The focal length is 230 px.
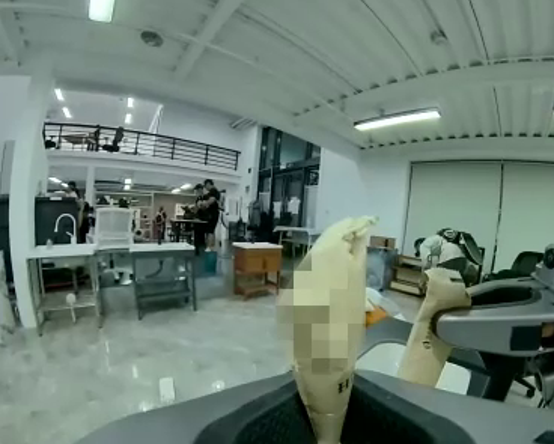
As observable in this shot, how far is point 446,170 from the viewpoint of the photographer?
3.73 metres

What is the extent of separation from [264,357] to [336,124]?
3.87m

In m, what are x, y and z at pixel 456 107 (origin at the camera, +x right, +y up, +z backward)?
(2.406, 1.751, -2.506)

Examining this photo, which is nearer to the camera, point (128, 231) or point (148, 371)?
point (148, 371)

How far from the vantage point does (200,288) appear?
361.7 cm

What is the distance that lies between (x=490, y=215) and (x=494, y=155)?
110.8 centimetres

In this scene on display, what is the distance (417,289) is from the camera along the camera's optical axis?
11.787ft

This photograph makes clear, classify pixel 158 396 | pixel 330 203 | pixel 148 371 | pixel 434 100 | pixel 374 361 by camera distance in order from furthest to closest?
1. pixel 330 203
2. pixel 434 100
3. pixel 148 371
4. pixel 158 396
5. pixel 374 361

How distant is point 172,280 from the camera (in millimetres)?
2842

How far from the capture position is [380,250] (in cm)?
415.0

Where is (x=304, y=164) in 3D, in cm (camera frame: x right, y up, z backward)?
(66.0, 142.9, -567.0)

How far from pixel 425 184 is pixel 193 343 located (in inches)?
187.43

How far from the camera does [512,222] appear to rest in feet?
8.83

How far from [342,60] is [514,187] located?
3563mm

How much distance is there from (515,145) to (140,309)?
6199mm

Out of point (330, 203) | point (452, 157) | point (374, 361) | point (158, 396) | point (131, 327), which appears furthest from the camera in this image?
point (330, 203)

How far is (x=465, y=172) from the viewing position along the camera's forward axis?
3.42 metres

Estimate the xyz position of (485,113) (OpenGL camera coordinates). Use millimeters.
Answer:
(2838, 1728, -2353)

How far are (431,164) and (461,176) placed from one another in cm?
67.7

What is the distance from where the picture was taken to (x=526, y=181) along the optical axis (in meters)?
2.54

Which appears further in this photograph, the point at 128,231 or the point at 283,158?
the point at 283,158

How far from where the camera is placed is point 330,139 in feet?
14.69

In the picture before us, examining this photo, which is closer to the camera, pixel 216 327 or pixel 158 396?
pixel 158 396
